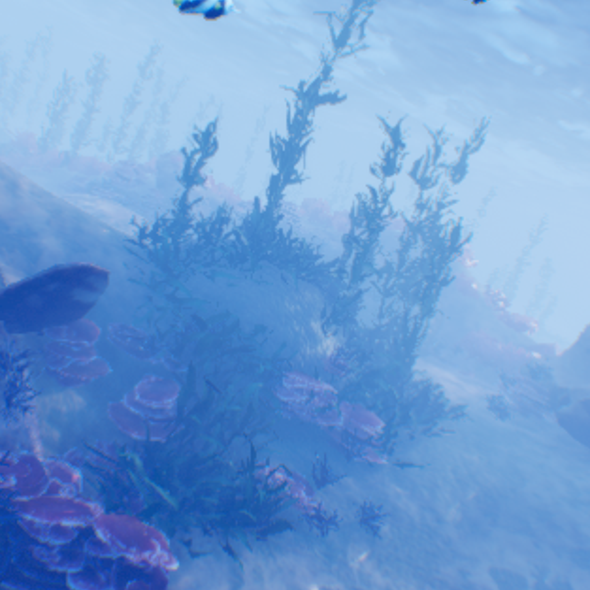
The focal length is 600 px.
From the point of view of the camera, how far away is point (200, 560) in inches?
337

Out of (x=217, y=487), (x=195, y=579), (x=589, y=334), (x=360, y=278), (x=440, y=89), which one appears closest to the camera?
(x=195, y=579)

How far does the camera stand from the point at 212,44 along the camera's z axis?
48.4 metres

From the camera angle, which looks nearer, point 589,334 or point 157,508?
point 157,508

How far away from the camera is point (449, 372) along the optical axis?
2076 cm

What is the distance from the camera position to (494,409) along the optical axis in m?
17.0

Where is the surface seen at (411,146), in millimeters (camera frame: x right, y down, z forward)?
(12946, -16795, 66064)

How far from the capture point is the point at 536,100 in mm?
31292

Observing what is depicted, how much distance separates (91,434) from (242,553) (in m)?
2.92

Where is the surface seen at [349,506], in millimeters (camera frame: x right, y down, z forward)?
(919, 3545, 10713)

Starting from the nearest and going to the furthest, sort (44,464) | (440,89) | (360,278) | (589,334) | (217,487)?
(44,464)
(217,487)
(360,278)
(589,334)
(440,89)

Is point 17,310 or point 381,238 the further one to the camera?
point 381,238

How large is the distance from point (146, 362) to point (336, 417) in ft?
12.4

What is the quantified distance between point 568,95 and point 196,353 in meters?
25.0

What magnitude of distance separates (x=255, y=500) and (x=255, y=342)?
13.4 feet

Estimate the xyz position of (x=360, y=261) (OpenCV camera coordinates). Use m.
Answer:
(1.49, -0.83, 13.74)

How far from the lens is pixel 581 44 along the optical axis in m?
21.8

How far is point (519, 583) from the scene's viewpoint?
33.4 ft

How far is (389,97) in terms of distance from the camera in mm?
43937

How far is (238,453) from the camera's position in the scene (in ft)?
35.3

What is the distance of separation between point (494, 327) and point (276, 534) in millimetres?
16091

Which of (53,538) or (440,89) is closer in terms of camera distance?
(53,538)

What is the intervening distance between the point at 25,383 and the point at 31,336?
5.41ft
